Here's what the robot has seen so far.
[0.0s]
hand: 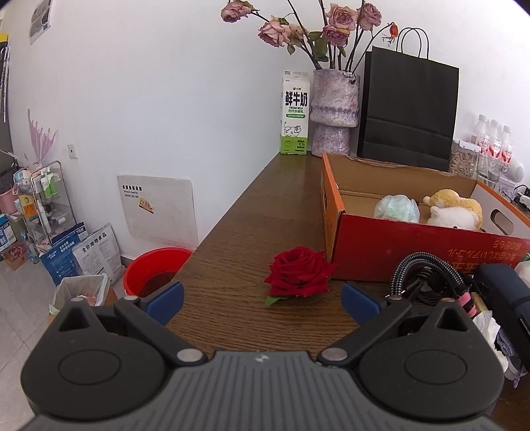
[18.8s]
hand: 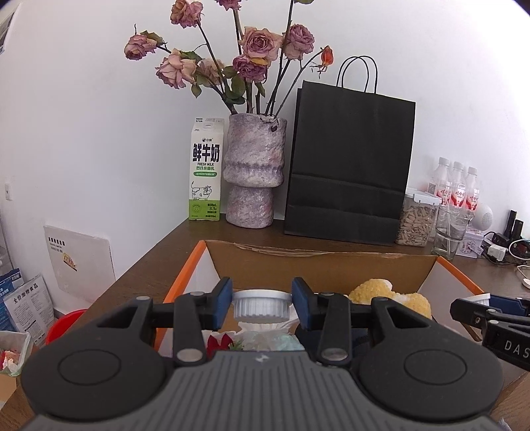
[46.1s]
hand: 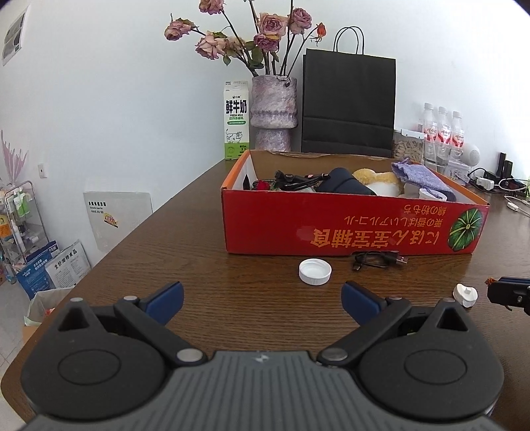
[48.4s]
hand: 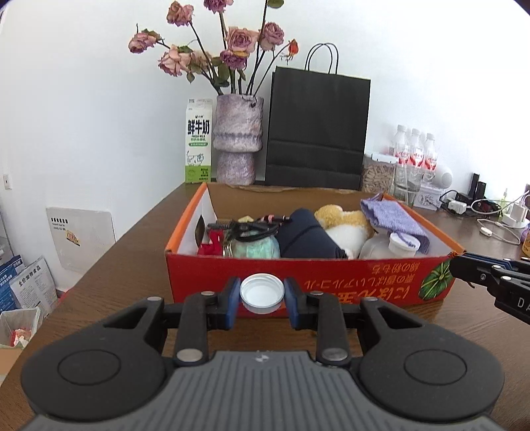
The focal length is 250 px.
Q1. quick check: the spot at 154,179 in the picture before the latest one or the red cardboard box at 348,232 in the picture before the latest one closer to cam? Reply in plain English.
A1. Looks like the red cardboard box at 348,232 in the picture before the latest one.

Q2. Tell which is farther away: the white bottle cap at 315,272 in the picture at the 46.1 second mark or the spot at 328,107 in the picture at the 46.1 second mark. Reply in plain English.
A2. Looks like the spot at 328,107 in the picture at the 46.1 second mark.

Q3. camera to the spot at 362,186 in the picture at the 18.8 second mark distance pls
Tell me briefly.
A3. 48 cm.

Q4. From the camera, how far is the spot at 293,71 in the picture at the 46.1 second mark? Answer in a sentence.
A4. I'd estimate 64 cm.

